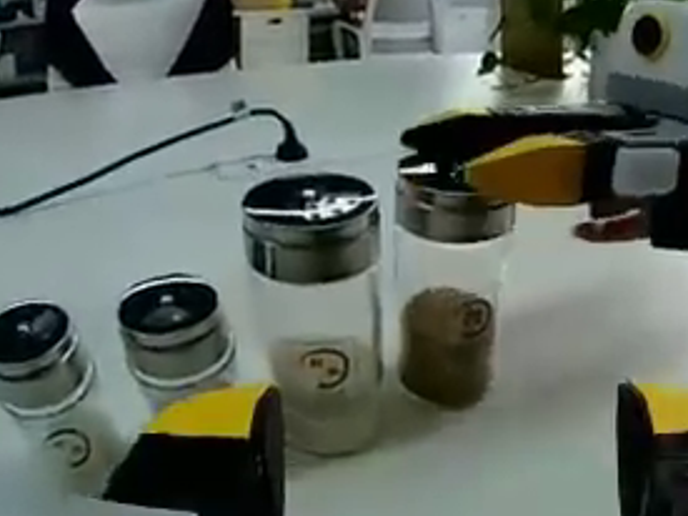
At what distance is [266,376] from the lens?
29.6 centimetres

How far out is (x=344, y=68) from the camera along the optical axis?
1120 mm

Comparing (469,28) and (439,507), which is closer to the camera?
(439,507)

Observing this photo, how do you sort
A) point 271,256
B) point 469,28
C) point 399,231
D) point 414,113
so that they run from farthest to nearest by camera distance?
1. point 469,28
2. point 414,113
3. point 399,231
4. point 271,256

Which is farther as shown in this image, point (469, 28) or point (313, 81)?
point (469, 28)

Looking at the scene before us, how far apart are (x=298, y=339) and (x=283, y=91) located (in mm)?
788

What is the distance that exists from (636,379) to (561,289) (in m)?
0.105

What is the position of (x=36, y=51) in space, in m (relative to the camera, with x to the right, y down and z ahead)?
(-2.986, -1.696, 4.052)

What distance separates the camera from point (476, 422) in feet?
0.848

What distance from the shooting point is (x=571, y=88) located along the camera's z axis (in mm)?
948

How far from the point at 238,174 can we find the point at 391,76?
59.0 centimetres

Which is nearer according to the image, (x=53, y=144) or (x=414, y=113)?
(x=53, y=144)

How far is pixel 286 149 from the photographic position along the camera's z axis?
59.0 cm

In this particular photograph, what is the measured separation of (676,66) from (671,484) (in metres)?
0.226

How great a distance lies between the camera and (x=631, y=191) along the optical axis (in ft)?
0.640

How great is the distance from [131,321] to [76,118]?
75.1cm

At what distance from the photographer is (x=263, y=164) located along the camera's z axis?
0.589m

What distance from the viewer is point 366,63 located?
1.175 m

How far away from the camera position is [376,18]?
2538 mm

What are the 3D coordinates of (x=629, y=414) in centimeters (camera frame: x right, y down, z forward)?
(6.0, 3.7, 10.0)

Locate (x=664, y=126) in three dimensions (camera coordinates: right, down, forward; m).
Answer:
(0.153, -0.060, 0.213)

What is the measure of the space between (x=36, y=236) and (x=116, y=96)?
59.5 centimetres

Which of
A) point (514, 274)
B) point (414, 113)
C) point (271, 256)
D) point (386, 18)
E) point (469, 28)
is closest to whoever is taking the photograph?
point (271, 256)
